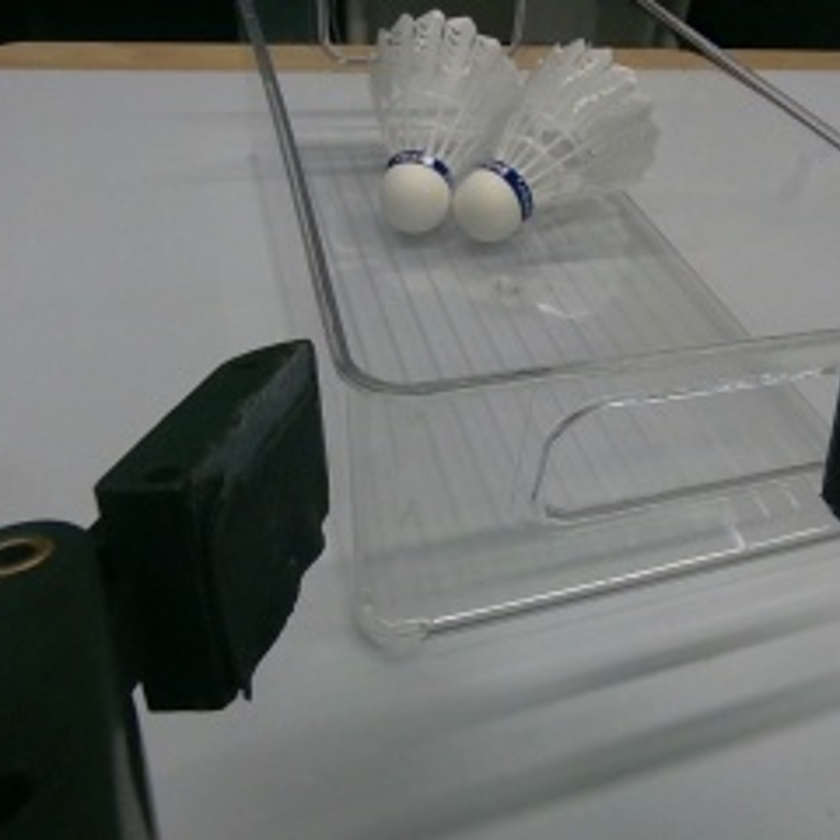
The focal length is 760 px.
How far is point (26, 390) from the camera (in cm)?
20.9
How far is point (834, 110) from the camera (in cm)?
46.8
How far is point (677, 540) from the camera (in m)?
0.199
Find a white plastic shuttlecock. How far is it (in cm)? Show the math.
Pixel: (446, 75)
Edges: (379, 122), (502, 122)
Size in pixels = 502 − 379 = 123 px
Physical size ≈ 4.6 cm
Depth = focal length × physical size / size in pixels = 760 × 4.6 / 123 = 28.4 cm
